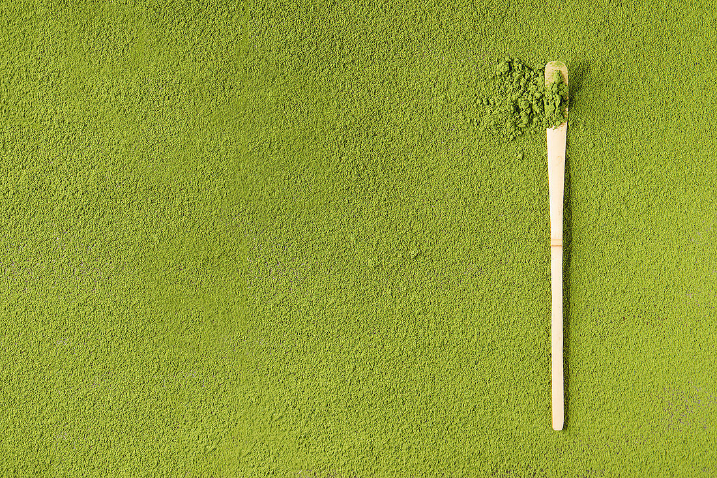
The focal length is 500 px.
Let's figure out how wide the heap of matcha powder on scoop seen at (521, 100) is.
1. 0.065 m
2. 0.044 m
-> 2
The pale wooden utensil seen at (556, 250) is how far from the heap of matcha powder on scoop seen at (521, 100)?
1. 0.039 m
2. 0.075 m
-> 2
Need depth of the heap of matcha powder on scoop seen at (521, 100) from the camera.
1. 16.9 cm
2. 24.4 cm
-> 2
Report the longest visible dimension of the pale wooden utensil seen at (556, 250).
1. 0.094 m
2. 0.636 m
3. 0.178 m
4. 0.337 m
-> 3
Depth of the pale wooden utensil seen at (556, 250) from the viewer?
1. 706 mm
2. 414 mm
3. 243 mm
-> 3
